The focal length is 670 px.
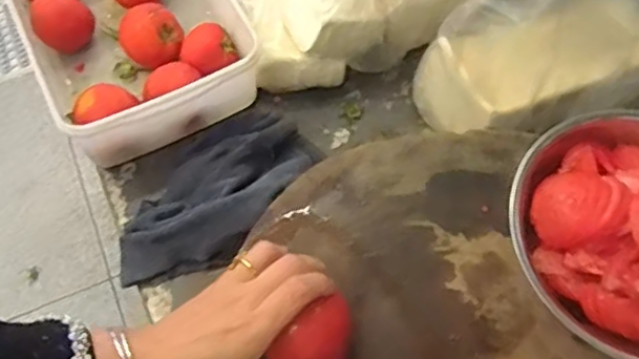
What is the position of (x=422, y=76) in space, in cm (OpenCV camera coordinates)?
(9.9, -10.1, 64.9)

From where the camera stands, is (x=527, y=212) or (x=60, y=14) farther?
(x=60, y=14)

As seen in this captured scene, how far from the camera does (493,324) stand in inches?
20.03

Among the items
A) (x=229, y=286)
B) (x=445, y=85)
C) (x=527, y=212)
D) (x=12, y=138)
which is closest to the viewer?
(x=229, y=286)

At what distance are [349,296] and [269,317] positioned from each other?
0.099 metres

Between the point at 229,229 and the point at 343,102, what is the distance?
0.185m

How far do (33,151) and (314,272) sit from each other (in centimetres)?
122.0

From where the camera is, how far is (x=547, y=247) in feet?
1.612

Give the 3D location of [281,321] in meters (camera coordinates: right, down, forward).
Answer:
(-0.024, 0.088, 0.423)

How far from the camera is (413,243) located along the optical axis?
0.530 m

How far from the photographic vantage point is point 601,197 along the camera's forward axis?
0.468m

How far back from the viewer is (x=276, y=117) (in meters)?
0.658

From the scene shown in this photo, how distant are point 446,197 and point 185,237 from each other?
0.228 m

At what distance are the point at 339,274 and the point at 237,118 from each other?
0.750ft

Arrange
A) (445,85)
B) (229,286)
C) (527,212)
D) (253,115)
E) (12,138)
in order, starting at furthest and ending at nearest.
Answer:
(12,138), (253,115), (445,85), (527,212), (229,286)

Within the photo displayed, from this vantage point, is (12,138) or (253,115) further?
(12,138)

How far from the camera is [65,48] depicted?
0.685 metres

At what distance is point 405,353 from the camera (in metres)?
0.497

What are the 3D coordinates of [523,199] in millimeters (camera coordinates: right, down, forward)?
(149, 14, 503)

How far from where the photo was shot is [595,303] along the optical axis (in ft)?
1.585

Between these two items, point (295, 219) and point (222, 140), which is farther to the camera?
point (222, 140)

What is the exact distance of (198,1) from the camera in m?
0.713

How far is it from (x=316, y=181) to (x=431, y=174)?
3.71 inches
